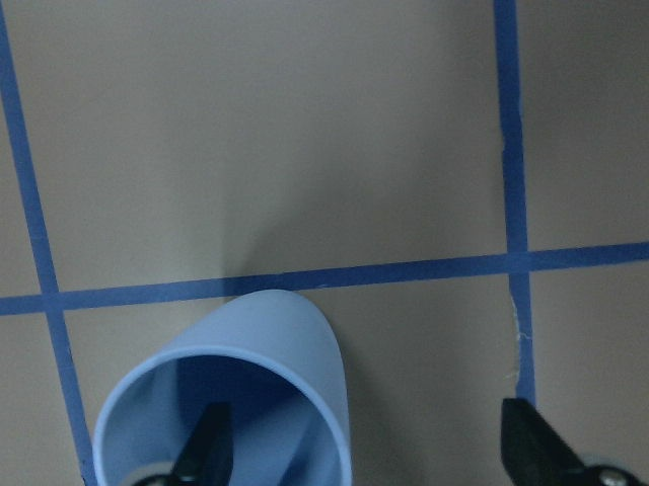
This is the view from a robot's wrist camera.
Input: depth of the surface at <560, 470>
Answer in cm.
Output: 10.6 cm.
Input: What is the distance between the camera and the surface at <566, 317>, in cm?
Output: 23.3 cm.
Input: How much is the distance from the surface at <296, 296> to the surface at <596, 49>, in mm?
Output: 178 mm.
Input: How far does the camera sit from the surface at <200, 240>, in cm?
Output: 24.1 cm.
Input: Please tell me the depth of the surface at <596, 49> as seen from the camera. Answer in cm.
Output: 21.1 cm.
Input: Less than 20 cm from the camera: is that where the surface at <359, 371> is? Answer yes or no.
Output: No.
